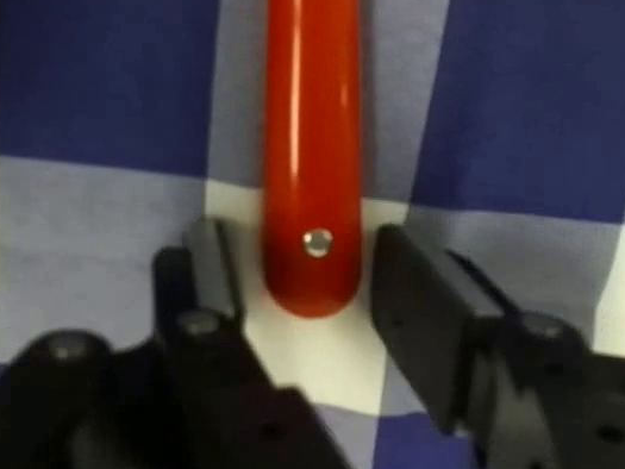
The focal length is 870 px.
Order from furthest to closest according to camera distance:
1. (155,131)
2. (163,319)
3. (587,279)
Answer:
(587,279)
(155,131)
(163,319)

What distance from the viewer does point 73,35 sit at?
0.150m

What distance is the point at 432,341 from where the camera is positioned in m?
0.151

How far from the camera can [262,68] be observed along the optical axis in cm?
15.7

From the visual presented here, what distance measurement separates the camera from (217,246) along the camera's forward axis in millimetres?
155

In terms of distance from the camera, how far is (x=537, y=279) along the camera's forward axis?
17.8 cm

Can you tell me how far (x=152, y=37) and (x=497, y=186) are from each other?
69mm

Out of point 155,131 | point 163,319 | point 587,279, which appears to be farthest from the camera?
point 587,279

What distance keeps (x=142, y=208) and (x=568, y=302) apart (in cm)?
8.3

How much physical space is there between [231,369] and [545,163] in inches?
3.15

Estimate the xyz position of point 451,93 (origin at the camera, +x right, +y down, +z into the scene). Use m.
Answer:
(0.024, -0.026, 0.164)

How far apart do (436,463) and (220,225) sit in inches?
2.65

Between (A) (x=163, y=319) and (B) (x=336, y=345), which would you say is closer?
(A) (x=163, y=319)

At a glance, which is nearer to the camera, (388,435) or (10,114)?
(10,114)

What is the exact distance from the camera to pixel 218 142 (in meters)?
0.160

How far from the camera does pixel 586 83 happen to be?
167mm

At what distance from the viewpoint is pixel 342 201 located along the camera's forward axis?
0.512 feet

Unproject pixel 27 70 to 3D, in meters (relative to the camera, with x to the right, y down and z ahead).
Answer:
(-0.051, -0.030, 0.150)

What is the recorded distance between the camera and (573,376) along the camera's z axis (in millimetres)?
126

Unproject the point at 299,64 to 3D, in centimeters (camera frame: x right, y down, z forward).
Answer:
(-0.2, -2.9, 14.8)

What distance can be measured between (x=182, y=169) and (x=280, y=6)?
0.035m

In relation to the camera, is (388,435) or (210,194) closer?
(210,194)

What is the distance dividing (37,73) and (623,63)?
0.104 meters
